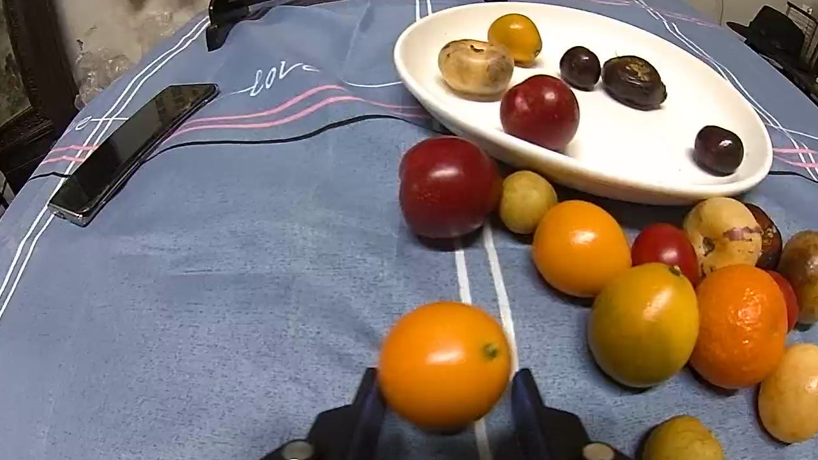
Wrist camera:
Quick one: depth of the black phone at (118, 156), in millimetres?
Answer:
196 millimetres.
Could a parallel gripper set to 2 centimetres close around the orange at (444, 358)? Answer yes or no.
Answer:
No.
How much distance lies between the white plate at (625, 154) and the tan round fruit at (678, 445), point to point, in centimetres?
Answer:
16.0 centimetres.
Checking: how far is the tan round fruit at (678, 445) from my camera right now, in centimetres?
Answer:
9.4 centimetres.
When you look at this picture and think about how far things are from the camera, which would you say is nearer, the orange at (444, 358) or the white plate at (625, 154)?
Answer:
The orange.
